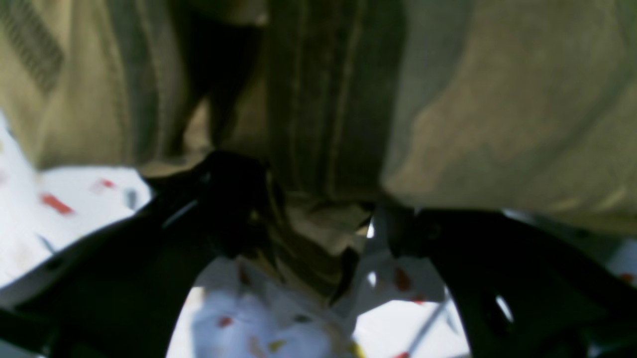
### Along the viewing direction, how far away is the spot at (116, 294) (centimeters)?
About 5.5 cm.

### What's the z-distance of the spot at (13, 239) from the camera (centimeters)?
It's about 12.2 cm away.

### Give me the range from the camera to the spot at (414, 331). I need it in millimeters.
The camera is 109 mm from the spot at (414, 331).

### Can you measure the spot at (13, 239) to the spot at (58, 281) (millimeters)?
123 mm or so.

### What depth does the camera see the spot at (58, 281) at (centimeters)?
Close to 4.7 cm.

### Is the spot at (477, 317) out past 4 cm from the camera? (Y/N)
Y

